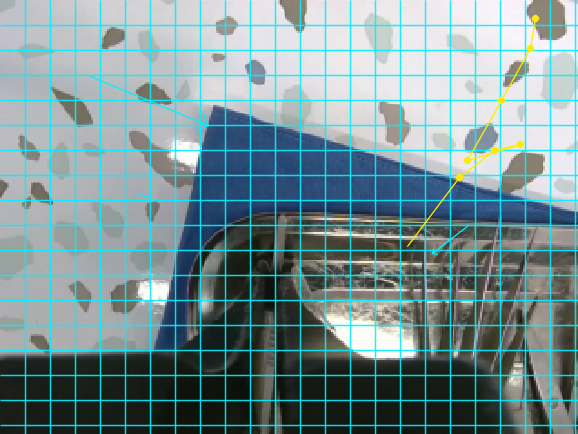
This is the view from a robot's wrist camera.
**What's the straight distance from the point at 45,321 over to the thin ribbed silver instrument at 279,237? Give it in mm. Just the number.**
108

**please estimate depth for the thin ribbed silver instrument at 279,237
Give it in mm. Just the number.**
147

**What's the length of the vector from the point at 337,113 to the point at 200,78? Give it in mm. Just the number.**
58

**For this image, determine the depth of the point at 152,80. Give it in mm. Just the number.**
140

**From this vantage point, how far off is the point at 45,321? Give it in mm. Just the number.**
151

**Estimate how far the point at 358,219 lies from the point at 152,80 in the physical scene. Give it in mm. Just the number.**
100

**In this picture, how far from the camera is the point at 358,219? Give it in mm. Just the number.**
148

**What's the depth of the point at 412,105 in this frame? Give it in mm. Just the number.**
151

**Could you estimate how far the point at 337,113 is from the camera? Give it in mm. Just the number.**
149

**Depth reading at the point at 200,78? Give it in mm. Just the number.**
141

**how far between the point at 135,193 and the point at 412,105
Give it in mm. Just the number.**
123

